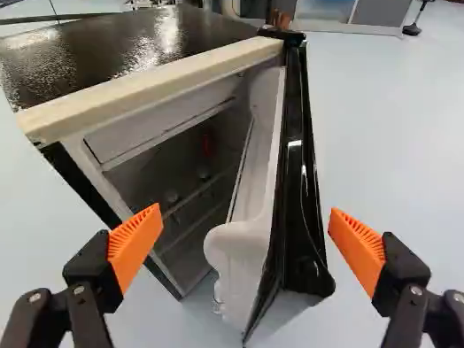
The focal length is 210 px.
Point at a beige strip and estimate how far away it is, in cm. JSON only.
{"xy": [49, 121], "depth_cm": 21.6}
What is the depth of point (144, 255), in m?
0.15
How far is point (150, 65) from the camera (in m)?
0.32
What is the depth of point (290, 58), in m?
0.43
